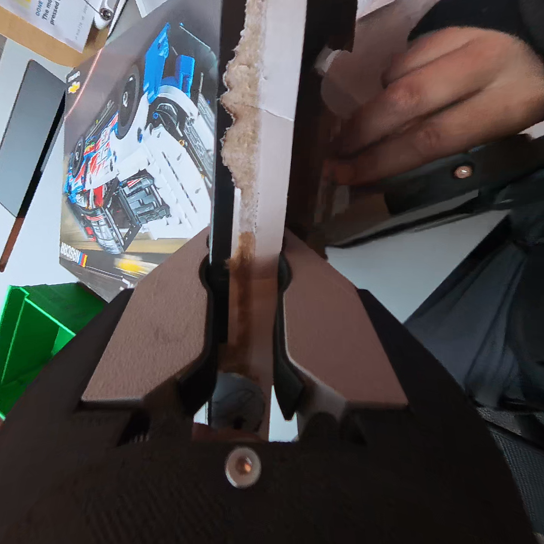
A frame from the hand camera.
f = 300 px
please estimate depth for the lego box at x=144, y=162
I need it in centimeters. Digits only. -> 19.5
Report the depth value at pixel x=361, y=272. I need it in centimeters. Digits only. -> 37.3
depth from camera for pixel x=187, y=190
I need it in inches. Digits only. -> 6.7
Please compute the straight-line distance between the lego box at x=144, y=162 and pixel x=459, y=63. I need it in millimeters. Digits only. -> 181
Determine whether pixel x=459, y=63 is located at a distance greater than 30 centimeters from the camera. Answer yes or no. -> no
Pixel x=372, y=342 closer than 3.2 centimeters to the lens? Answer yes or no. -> no
